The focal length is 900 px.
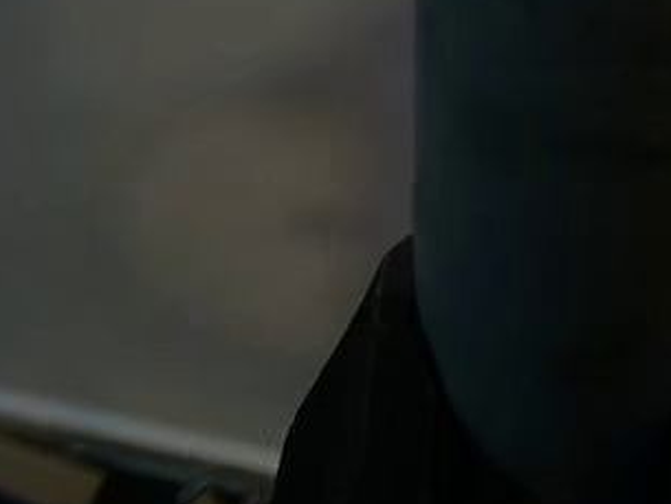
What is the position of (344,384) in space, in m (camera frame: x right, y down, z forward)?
(0.001, 0.010, 0.071)

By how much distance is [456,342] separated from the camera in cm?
6.8

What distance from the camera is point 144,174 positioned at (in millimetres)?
350

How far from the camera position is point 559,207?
0.055 meters

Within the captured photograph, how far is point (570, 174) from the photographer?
5.4 centimetres

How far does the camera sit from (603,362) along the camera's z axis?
0.063 meters

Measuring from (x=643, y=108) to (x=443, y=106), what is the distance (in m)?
0.013

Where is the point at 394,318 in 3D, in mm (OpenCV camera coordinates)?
(5, 5, 74)

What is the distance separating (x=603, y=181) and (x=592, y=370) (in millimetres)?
17

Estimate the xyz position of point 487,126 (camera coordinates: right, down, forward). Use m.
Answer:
(0.009, -0.008, 0.055)

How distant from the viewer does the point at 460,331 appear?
6.7cm

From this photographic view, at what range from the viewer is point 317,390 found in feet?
0.240

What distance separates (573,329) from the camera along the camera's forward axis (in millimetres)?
61

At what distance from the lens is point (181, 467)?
547 mm

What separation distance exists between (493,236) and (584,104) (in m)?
0.012
